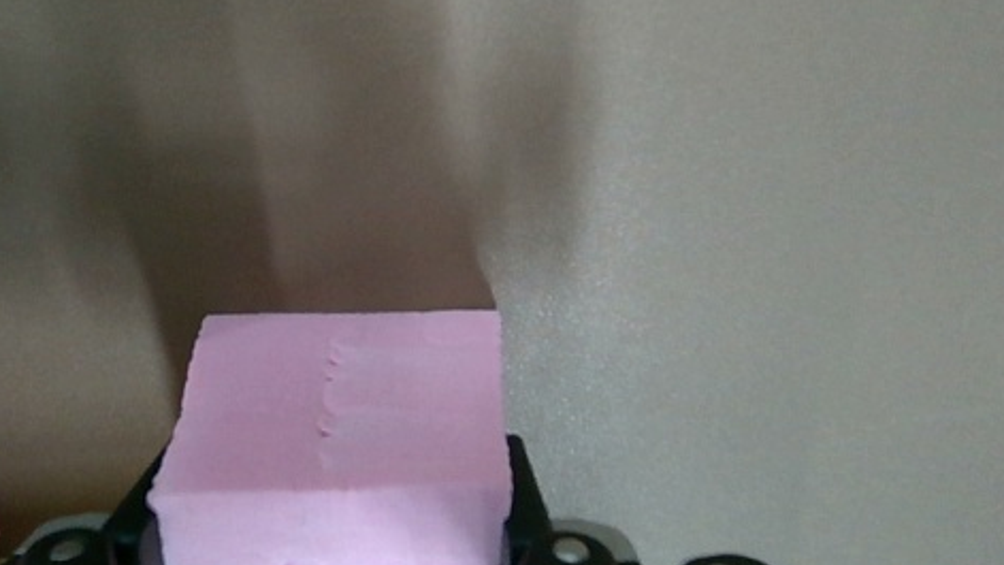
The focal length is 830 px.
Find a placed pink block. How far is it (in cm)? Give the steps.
Pixel: (331, 493)
Edge pixels: (152, 503), (508, 503)
Size in pixels = 508 - 152 = 356 px
Real size ≈ 5.5 cm
Distance from the camera = focal length * real size / size in pixels = 830 * 5.5 / 356 = 12.8 cm
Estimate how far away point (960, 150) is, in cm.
16.5
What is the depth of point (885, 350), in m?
0.180
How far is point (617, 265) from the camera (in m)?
0.174
